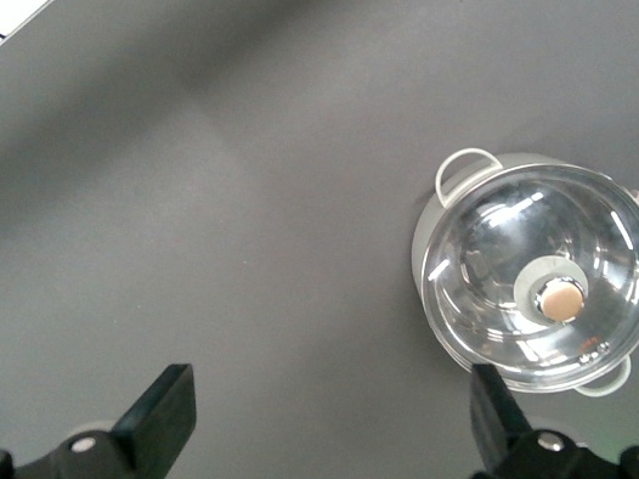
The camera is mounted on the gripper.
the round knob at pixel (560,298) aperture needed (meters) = 0.037
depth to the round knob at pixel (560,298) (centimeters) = 41.4
